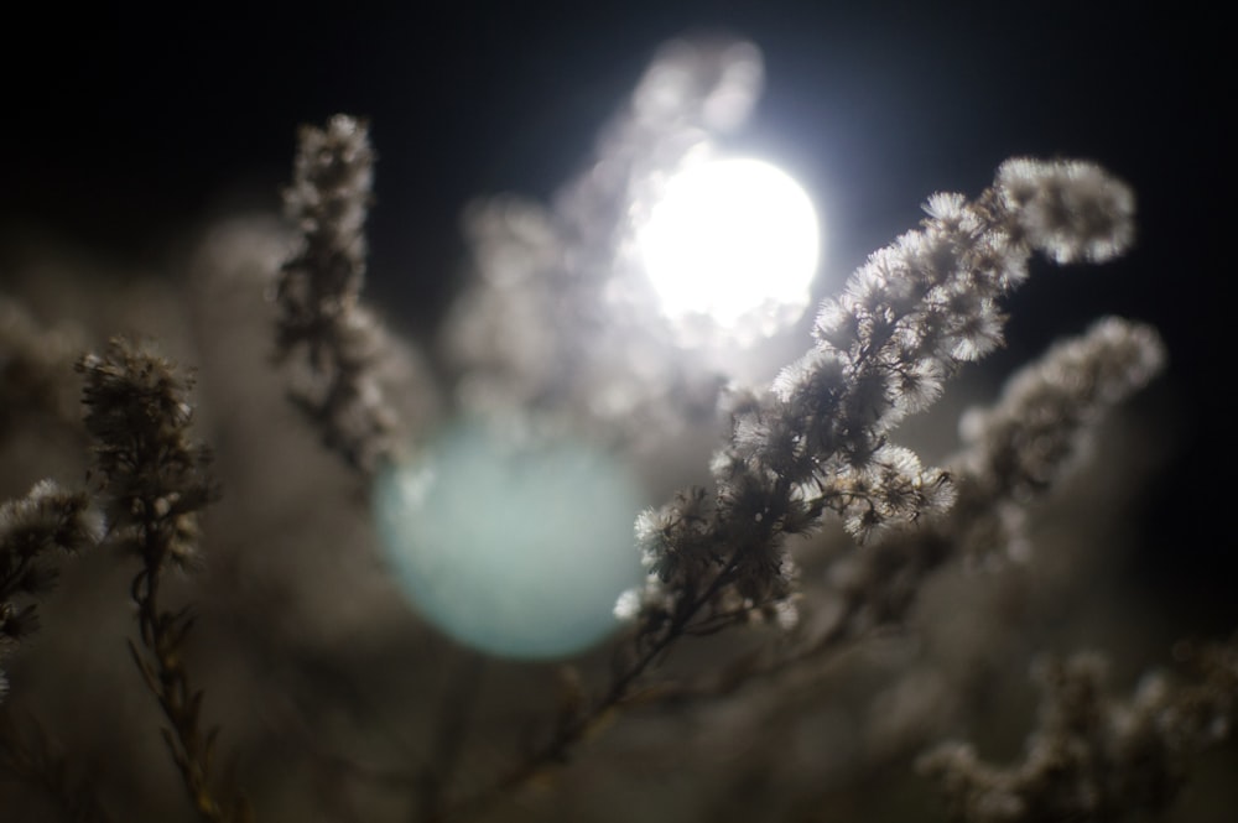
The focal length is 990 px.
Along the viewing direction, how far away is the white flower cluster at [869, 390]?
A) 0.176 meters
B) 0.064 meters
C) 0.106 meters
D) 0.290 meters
A) 0.176 meters

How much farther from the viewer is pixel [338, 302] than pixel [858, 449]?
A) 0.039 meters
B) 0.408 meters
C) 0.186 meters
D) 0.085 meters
A) 0.039 meters

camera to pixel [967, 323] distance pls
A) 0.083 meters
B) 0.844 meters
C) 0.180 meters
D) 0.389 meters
C) 0.180 meters

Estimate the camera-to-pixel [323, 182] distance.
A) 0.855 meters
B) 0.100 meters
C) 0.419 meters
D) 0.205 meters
D) 0.205 meters

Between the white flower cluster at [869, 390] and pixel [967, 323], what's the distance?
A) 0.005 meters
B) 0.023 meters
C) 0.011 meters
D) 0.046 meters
B) 0.023 meters

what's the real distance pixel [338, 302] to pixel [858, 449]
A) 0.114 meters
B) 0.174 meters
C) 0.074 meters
A) 0.114 meters

